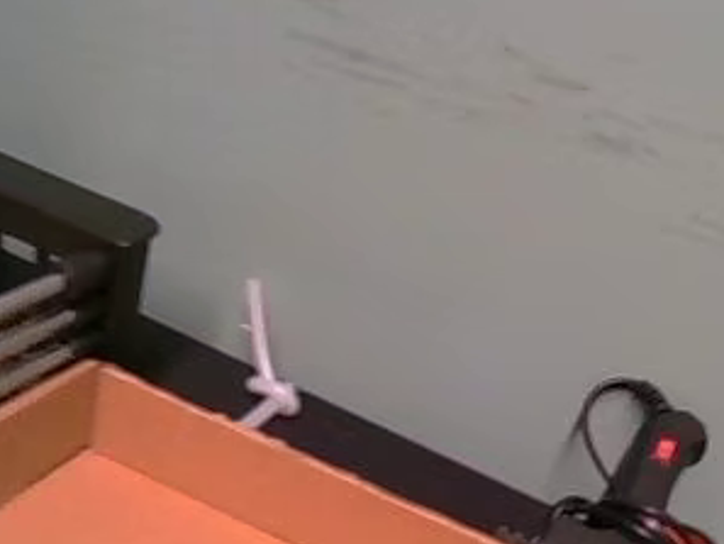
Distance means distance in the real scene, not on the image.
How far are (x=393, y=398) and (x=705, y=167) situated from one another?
7.28 inches

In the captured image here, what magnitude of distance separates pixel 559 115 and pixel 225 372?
203mm

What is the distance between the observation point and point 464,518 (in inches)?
16.16

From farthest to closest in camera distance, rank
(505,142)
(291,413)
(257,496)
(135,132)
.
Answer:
(135,132)
(291,413)
(505,142)
(257,496)

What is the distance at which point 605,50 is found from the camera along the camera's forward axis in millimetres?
381

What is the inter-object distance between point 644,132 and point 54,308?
0.235 metres

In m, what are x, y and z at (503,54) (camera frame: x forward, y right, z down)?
(0.400, 0.058, -0.088)

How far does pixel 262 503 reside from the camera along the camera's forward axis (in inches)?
14.71

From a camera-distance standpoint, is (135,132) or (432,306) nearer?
(432,306)

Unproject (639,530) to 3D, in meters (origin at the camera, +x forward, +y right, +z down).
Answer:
(0.344, 0.104, 0.097)

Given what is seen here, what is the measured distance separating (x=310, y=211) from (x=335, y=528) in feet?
0.521

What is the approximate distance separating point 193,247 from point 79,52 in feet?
0.344

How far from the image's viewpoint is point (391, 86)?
425mm

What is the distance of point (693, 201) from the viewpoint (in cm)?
38.0

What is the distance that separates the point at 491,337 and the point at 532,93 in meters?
0.110

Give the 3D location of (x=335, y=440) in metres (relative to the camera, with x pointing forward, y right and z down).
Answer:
(0.445, -0.012, 0.078)

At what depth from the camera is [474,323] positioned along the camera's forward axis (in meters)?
0.437

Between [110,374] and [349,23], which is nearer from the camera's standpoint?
[110,374]

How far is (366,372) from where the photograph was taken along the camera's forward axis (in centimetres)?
47.0

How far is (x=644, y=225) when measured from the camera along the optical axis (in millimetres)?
391

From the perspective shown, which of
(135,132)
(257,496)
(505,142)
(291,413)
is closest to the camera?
(257,496)

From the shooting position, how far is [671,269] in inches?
15.40

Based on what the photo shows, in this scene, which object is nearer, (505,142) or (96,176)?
(505,142)
